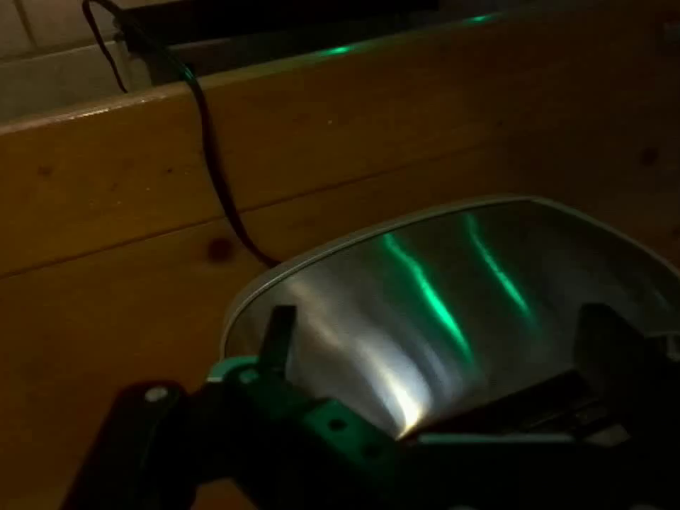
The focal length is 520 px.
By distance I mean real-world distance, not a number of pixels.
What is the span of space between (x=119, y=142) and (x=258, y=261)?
11.5cm

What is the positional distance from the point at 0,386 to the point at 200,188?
0.18 m

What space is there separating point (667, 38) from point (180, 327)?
1.341 feet

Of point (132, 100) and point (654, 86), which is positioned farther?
point (654, 86)

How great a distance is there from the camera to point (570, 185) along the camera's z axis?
39.8 cm

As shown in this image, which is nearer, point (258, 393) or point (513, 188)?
point (258, 393)

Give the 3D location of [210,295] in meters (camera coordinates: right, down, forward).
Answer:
(-0.089, 0.028, 0.356)

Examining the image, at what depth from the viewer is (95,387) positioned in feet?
1.16

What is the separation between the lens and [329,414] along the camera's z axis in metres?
0.09

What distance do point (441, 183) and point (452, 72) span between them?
76 mm

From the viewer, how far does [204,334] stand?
1.189ft

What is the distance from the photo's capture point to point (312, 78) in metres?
0.34

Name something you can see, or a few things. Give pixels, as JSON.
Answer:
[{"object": "cord", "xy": [214, 163]}]

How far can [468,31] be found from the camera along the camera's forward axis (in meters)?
0.35

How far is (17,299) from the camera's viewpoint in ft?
1.08

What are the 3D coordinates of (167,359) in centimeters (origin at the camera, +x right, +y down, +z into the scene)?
(-12.0, 7.3, 36.1)

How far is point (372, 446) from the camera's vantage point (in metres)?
0.09
